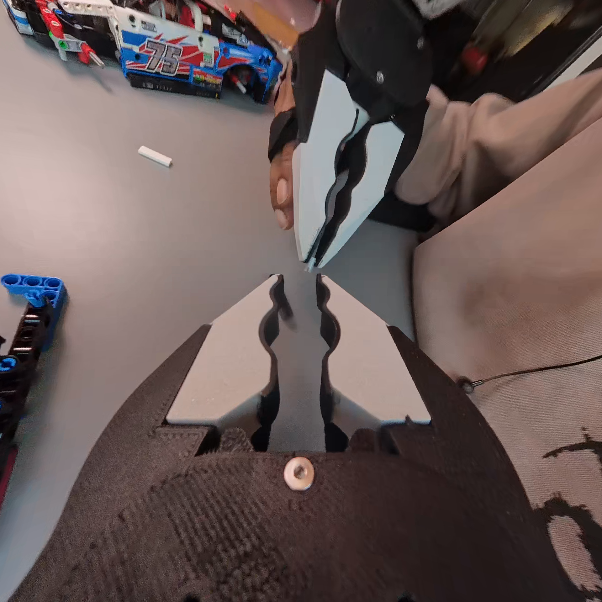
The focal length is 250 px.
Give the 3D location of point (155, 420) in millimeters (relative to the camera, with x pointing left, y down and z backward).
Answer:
(36, 30, -63)

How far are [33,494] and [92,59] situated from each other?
1.049 ft

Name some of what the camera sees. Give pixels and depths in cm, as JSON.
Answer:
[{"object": "white bar", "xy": [155, 155], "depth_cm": 21.4}, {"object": "grey table", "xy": [163, 228], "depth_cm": 18.9}]

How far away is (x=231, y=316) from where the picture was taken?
9.9cm

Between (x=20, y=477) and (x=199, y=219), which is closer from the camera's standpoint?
(x=20, y=477)

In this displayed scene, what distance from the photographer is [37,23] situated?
0.21 metres

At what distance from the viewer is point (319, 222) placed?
14.8 centimetres

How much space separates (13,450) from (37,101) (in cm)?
24.5

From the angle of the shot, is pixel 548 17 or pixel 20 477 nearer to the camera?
pixel 20 477

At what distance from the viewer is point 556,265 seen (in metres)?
0.19

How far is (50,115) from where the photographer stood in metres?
0.19

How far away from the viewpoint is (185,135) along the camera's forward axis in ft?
0.81

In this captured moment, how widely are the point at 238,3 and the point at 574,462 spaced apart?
63.5 centimetres

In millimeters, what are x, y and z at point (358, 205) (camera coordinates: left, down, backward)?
(-35, -59, -156)

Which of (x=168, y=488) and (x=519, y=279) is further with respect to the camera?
(x=519, y=279)

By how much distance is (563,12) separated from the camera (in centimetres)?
340.4

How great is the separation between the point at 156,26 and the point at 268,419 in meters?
0.35

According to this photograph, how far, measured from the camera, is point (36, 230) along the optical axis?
15.1 centimetres
